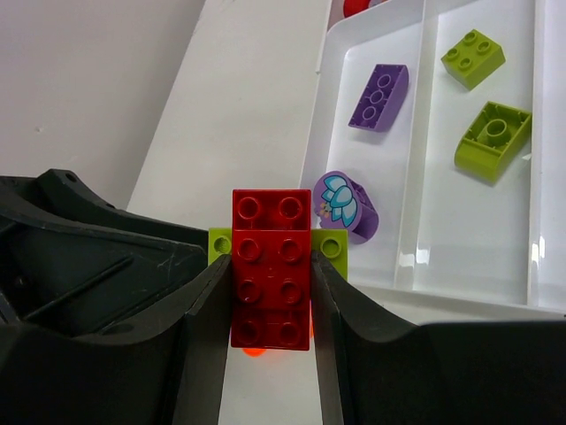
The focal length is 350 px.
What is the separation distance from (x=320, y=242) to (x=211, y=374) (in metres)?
0.07

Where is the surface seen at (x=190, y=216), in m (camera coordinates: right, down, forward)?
(-0.136, 0.002, 0.505)

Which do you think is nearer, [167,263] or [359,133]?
[167,263]

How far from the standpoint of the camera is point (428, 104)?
0.975ft

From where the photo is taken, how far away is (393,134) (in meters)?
0.32

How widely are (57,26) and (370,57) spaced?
0.56m

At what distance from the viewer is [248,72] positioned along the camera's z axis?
0.52 meters

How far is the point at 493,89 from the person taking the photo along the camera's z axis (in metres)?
0.27

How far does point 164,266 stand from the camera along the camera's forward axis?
16.4 centimetres

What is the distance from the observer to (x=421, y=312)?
0.859 feet

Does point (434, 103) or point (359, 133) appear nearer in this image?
point (434, 103)

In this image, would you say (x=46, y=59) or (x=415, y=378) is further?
(x=46, y=59)

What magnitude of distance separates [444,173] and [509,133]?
2.10 inches

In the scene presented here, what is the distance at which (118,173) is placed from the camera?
2.331 feet

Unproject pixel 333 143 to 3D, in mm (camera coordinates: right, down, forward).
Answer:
(51, -74, 363)

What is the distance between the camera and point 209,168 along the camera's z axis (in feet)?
1.68

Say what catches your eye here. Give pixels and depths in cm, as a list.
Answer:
- purple brick (378, 96): 31.9 cm
- lime-green brick (332, 246): 15.2 cm
- red brick (271, 270): 13.5 cm
- tray (443, 297): 24.9 cm

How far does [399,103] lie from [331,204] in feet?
0.37
